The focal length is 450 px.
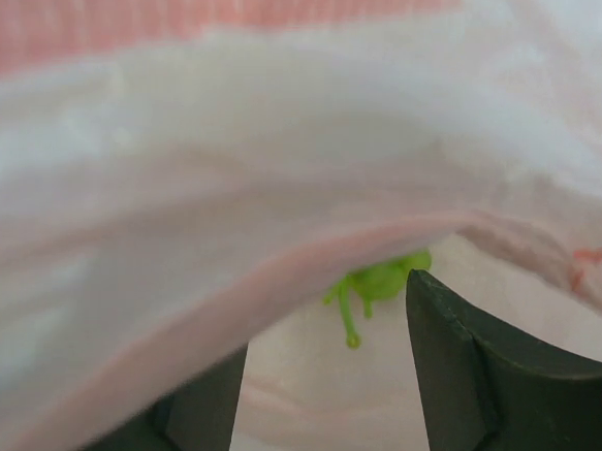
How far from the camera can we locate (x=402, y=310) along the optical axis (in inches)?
8.12

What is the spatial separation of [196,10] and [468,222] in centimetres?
17.0

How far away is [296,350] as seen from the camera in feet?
0.696

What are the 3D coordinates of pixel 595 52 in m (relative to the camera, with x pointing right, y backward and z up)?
(0.149, -0.213, 0.088)

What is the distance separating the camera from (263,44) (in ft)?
0.738

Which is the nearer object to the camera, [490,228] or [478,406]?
[478,406]

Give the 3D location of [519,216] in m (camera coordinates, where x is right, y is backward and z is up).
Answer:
(0.100, -0.196, 0.004)

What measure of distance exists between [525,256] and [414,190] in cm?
5.8

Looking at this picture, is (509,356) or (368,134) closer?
(509,356)

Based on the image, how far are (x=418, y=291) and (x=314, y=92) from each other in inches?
4.84

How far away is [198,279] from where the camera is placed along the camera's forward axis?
0.208m

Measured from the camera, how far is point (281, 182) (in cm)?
21.0

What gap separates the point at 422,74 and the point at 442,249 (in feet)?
0.290

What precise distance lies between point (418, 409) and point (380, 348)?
3.1 cm

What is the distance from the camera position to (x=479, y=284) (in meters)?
0.200

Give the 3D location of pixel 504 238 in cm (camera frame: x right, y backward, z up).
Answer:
(9.3, -19.6, -0.6)

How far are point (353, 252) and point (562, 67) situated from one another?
0.141m

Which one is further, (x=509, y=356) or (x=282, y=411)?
(x=282, y=411)

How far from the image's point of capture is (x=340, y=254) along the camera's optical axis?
0.207 m

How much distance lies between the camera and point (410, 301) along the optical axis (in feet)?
0.468

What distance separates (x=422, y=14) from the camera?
0.229 metres
